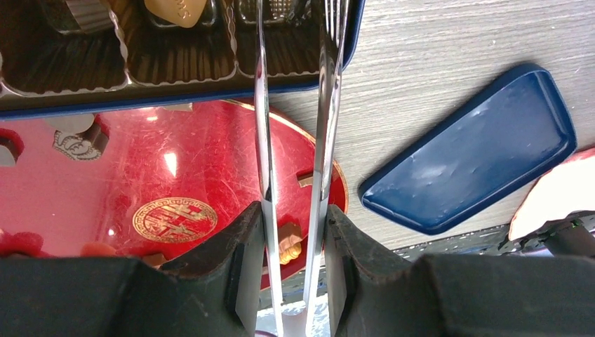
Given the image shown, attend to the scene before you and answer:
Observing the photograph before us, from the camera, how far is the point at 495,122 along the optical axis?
27.1 cm

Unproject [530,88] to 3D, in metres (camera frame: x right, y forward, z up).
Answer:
(0.192, 0.247, 0.068)

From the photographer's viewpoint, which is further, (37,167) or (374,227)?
(374,227)

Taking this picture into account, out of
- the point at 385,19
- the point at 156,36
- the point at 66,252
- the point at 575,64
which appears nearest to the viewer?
the point at 156,36

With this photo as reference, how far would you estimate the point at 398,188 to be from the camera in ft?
1.03

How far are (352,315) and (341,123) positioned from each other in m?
0.17

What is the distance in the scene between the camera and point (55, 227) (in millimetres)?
243

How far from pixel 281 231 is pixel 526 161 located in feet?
0.92

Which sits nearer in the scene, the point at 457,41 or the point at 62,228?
the point at 457,41

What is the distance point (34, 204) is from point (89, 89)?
0.16 metres

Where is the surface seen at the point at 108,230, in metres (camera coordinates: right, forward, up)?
(-0.163, 0.260, -0.052)

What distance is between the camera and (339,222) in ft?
0.37

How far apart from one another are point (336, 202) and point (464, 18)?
0.554 ft

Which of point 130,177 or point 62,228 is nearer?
point 130,177

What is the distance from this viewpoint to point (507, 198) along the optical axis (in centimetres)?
39.8

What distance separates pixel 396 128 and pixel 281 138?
0.10 m

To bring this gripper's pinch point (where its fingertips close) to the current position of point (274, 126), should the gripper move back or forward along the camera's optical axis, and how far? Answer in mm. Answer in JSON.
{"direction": "forward", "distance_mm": 66}

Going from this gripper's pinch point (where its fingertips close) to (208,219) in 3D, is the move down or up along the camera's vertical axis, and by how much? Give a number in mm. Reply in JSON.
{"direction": "down", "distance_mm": 27}

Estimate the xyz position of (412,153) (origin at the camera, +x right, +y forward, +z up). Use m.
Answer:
(0.101, 0.265, 0.015)

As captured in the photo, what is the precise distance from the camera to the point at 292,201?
0.947ft

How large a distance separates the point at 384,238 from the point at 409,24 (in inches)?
11.30

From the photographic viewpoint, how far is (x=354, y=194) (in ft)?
1.01

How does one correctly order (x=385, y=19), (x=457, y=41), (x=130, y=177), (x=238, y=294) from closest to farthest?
1. (x=238, y=294)
2. (x=385, y=19)
3. (x=457, y=41)
4. (x=130, y=177)

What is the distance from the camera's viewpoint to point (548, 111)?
0.906 feet

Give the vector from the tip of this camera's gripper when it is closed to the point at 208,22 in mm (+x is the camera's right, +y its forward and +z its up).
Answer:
(-43, 5, 94)

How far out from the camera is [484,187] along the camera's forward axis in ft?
1.17

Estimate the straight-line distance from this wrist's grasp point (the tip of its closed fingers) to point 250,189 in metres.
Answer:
0.12
